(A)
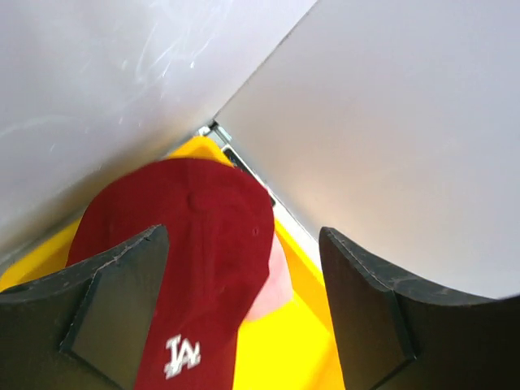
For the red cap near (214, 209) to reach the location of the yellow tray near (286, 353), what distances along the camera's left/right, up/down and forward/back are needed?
Right 3in; down 8in; forward 7in.
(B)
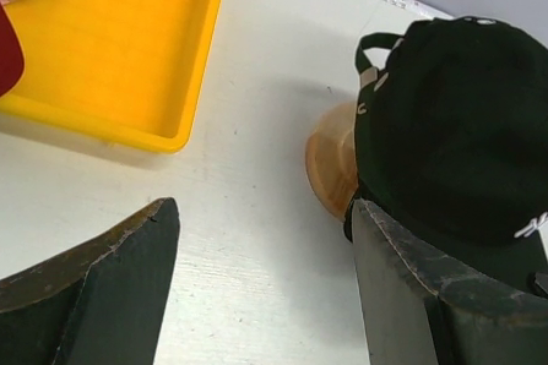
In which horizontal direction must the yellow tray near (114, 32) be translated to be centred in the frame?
Right.
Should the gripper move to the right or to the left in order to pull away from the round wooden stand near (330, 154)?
Left.
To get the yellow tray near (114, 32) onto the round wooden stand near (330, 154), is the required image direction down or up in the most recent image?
Down.
